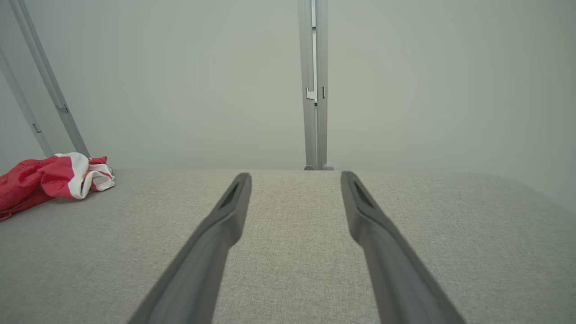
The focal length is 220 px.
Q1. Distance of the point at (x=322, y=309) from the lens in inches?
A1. 8.2

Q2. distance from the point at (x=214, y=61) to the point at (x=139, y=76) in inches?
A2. 11.7

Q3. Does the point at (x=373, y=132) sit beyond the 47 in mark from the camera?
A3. No

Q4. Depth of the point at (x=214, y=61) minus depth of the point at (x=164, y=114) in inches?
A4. -4.4

